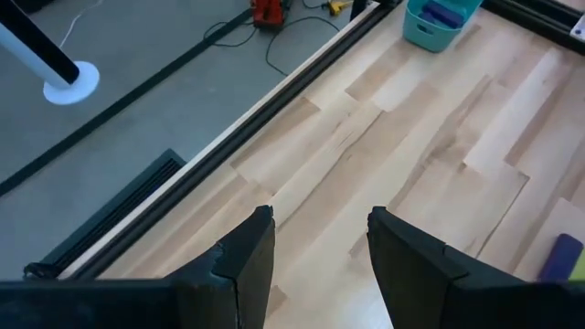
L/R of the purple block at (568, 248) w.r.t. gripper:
Right
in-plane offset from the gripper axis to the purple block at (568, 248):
Right by 34 cm; down by 17 cm
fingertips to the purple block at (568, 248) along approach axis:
23 cm
